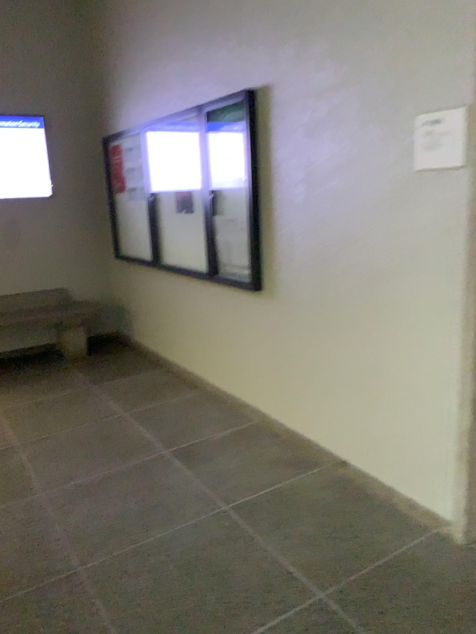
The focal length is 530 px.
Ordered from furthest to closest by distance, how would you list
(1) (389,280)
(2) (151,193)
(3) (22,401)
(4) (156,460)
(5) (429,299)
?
1. (2) (151,193)
2. (3) (22,401)
3. (4) (156,460)
4. (1) (389,280)
5. (5) (429,299)

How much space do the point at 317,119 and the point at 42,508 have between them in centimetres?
229

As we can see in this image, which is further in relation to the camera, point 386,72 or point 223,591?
point 386,72

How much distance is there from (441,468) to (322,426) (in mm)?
769

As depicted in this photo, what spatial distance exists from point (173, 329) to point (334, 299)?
6.65ft

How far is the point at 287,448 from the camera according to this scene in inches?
118

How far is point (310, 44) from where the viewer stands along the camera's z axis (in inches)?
98.3

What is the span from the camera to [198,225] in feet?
12.2

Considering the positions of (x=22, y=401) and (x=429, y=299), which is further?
(x=22, y=401)

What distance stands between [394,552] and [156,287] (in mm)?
3022

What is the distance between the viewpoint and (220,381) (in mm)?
3803

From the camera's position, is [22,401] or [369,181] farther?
[22,401]

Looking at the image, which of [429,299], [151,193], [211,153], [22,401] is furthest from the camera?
[151,193]

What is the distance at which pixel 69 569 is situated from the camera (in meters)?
2.11

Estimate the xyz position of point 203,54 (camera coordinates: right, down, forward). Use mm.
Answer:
(-212, -1613, 3320)

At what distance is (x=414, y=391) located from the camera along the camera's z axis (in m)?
2.27

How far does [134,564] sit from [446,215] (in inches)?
72.5

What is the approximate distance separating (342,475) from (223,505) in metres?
0.64

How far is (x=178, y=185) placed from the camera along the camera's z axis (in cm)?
387

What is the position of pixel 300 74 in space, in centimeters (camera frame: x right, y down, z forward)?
(31, -116, 258)

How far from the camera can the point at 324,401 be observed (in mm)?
2818

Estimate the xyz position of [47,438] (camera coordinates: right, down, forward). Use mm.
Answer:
(-1176, 796, 3262)

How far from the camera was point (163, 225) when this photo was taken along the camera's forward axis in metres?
4.22
